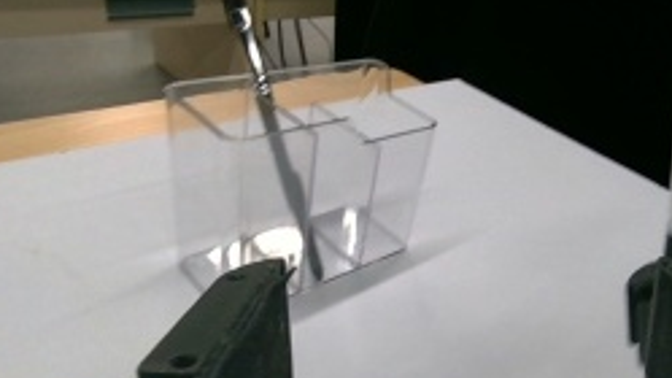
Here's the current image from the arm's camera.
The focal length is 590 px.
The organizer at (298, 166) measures 5.1 inches across.
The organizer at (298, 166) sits 10.4 inches from the camera.
